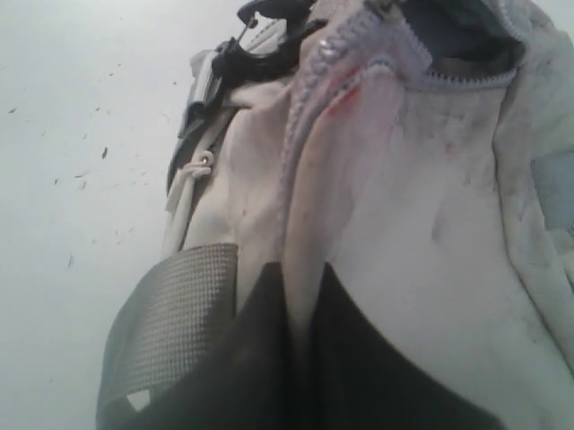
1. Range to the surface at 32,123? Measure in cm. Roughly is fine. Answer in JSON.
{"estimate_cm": 31}
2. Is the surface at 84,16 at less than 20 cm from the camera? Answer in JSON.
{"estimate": false}
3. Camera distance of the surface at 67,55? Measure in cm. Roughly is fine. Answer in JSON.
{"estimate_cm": 33}
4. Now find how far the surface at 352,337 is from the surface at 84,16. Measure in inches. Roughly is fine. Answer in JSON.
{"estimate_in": 14}
